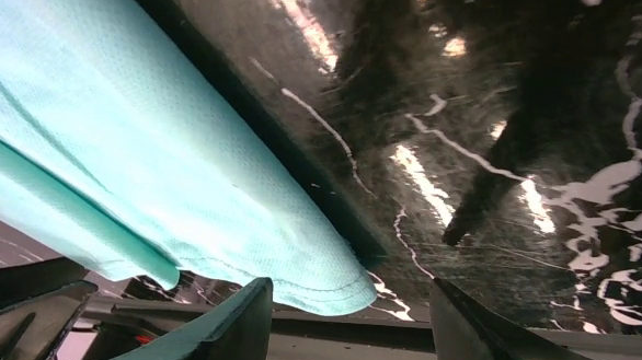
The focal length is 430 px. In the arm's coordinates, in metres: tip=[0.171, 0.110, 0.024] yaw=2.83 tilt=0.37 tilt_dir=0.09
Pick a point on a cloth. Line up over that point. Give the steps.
Cloth: at (133, 171)
Spot straight below the gripper: (361, 256)
Gap right in the picture ≈ -0.091 m
Gap up in the picture ≈ 0.014 m
Picture right, in the arm's axes = (cos(yaw), sin(yaw)) = (cos(2.83), sin(2.83)) = (-0.952, 0.307)
Picture up, in the arm's axes = (-sin(yaw), cos(yaw)) = (-0.307, -0.952)
Move = gap right × picture right + gap up × picture up = -0.091 × (-0.952, 0.307) + 0.014 × (-0.307, -0.952) = (0.082, -0.041) m
New position = tip + move = (0.171, 0.110) + (0.082, -0.041) = (0.253, 0.069) m
Distance to move = √(0.082² + (-0.041)²) = 0.092 m
Lined up before moving (within 0.02 m)? 0.092 ≥ 0.02, so no
